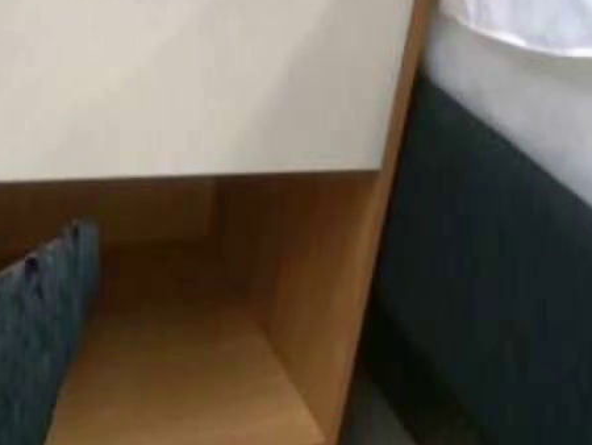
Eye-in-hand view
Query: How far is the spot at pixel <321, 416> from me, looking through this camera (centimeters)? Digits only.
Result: 60.2
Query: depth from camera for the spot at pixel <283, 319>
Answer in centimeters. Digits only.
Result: 65.6
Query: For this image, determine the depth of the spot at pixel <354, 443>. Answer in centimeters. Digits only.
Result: 70.2
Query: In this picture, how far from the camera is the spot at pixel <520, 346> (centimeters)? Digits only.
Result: 43.0
